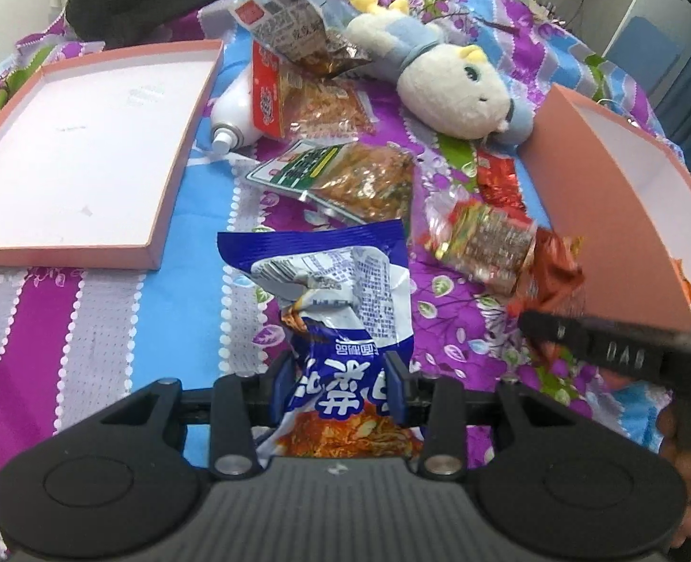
Query: Compute the norm of the vector from the red-labelled packet located at (x=302, y=102) to the white bottle located at (x=236, y=121). Answer in centimetres. Number only.
Result: 9.9
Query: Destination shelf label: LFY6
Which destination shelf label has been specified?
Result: The specified destination shelf label is LFY6.
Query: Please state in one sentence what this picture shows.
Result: The picture shows a black gripper with a blue and white packet between its jaws, above a colourful patterned cloth on which other packets, a plush toy and pink-sided boxes are placed.
Query: depth of the green packet located at (x=340, y=178)
Answer in centimetres. Number only.
Result: 27.4
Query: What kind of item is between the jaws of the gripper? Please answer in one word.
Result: Packet
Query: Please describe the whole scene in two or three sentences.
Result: A surface covered with a purple, blue and white patterned cloth holds several food packets, a white bottle and a pale plush toy, with a pink-sided box on either side. In the foreground, a black gripper has a blue and white packet between its jaws. At the right edge, part of a hand is visible near a black bar-shaped object.
Query: Could you estimate how far the point at (x=196, y=246) is from the camera (centimetres)? Number only.
Result: 26.1
